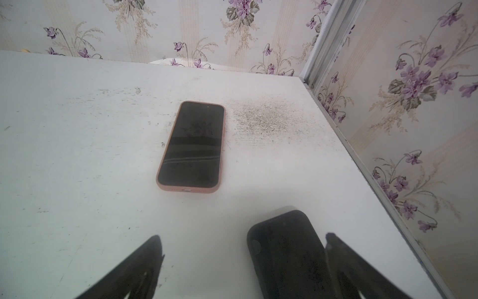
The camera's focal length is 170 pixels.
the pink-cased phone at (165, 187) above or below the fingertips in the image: above
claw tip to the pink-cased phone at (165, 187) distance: 12.9 cm
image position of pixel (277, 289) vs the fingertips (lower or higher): lower
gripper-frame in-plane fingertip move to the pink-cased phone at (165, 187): left by 8.7 cm, down by 3.4 cm
